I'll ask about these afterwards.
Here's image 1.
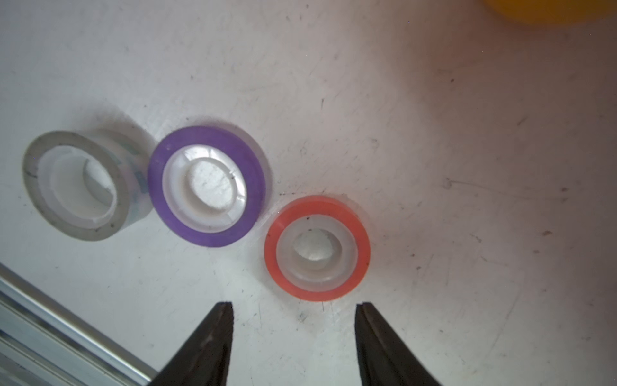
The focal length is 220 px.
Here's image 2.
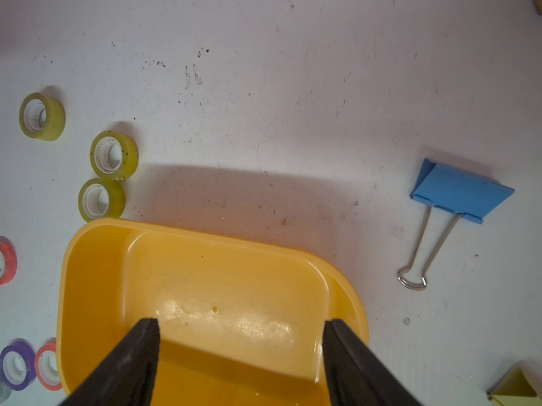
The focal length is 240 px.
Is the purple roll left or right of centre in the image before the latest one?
left
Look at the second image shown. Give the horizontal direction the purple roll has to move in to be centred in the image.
right
